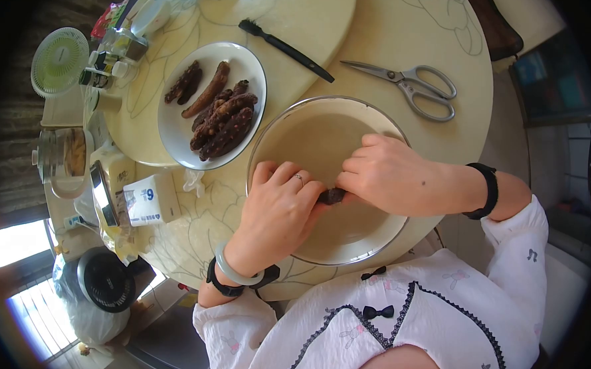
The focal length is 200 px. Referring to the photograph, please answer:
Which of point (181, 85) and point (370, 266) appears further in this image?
point (370, 266)

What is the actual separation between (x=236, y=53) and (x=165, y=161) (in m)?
0.226

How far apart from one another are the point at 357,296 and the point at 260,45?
389 mm

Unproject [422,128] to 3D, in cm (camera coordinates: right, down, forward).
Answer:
(20.5, -8.8, 27.5)

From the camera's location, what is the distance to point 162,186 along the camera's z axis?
322 millimetres

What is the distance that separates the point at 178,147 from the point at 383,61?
34.7 centimetres

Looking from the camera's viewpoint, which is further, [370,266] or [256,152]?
[370,266]

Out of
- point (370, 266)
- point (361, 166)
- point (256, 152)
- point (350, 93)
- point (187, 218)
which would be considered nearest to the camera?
point (361, 166)

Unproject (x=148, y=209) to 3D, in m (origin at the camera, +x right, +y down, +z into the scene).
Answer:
(-0.278, 0.050, 0.310)

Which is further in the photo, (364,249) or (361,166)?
(364,249)

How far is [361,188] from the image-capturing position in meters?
0.199

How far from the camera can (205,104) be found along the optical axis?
25.3 cm

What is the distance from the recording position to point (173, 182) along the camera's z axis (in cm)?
35.7

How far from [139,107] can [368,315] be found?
1.752 feet

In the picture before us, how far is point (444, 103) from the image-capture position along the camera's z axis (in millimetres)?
250

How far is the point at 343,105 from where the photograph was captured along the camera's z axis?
217mm

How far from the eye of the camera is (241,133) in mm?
252

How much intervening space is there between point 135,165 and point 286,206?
0.405 meters

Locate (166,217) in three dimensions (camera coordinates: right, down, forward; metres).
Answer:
(-0.237, 0.063, 0.319)

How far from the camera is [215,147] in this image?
0.241m

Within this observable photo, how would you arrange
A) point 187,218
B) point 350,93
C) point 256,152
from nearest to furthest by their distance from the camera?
1. point 256,152
2. point 350,93
3. point 187,218

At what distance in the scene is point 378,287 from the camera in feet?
0.782

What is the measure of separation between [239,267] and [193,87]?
0.884 feet
